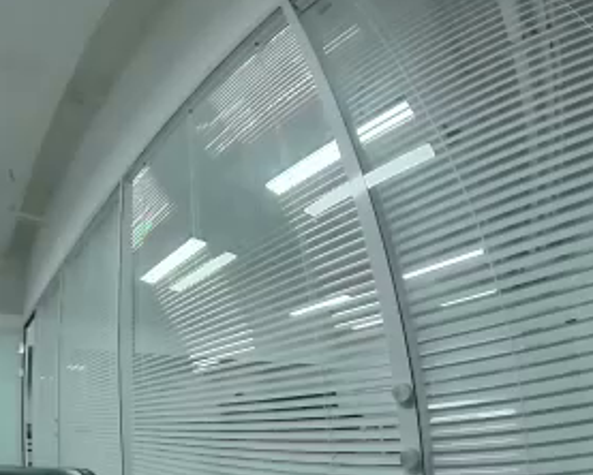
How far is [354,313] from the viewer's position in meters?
0.56

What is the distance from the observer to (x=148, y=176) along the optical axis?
4.167 feet

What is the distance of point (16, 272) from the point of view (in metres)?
2.90

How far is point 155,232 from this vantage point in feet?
3.59

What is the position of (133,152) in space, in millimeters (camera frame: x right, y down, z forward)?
(-722, -426, 1416)

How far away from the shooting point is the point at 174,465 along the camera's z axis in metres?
0.68

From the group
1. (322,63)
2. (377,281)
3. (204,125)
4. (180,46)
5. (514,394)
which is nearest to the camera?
(514,394)

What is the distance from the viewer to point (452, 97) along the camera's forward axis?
596 millimetres

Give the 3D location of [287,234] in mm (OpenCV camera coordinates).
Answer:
(-18, -7, 708)

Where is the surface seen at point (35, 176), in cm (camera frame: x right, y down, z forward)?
(-224.0, -70.3, 238.8)

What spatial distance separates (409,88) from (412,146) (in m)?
0.14

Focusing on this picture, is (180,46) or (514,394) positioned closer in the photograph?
(514,394)

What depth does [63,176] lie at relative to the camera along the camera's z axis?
8.193ft

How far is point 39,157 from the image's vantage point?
227.5cm

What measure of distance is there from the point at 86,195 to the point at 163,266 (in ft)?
4.04

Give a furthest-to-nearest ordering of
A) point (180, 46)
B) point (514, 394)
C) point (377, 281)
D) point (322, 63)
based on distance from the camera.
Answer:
point (180, 46), point (322, 63), point (377, 281), point (514, 394)

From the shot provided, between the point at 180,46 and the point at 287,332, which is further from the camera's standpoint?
the point at 180,46

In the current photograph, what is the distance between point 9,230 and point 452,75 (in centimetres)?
393.7

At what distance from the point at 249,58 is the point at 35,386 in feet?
9.22

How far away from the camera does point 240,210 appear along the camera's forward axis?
83.1cm

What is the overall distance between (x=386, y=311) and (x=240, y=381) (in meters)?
0.35

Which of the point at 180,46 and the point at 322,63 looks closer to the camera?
the point at 322,63

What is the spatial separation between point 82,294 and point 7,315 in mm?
2308
